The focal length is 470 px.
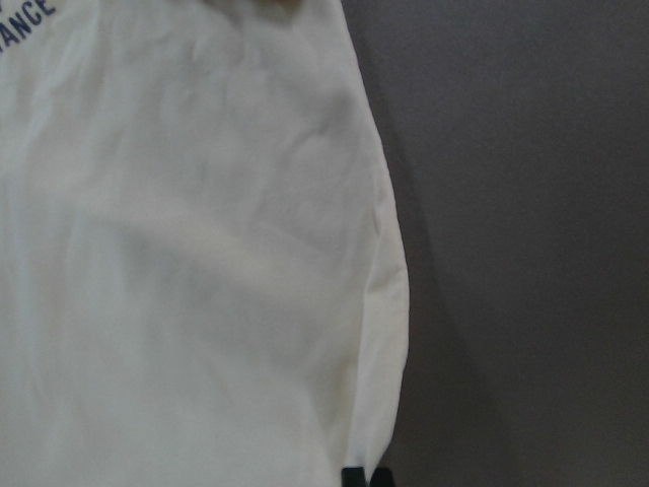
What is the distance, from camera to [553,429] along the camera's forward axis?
16.9 centimetres

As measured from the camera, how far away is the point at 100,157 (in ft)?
0.641

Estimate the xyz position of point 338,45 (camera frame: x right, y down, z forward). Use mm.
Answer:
(5, -73, 175)

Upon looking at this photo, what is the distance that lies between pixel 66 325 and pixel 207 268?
6.9 centimetres

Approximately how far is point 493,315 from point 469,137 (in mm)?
66

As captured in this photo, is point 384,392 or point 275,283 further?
point 275,283

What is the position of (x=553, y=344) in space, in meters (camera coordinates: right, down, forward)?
(0.082, 0.037, 0.168)

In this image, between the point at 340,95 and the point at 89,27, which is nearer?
the point at 340,95

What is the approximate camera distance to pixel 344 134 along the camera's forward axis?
176 millimetres

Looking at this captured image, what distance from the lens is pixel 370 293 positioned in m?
0.174

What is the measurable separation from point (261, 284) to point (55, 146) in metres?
0.108

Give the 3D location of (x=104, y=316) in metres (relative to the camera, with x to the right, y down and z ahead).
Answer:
(-0.092, 0.031, 0.196)

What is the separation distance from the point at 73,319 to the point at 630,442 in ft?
0.722

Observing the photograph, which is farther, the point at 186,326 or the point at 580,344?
the point at 186,326

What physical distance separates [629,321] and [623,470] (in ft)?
0.174

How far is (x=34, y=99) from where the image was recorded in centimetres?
20.1

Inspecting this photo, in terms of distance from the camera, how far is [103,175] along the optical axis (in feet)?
0.640

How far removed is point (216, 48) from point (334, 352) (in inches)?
5.04

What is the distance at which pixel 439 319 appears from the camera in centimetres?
17.5

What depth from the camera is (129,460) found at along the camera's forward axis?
0.196m

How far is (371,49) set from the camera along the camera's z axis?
0.584ft
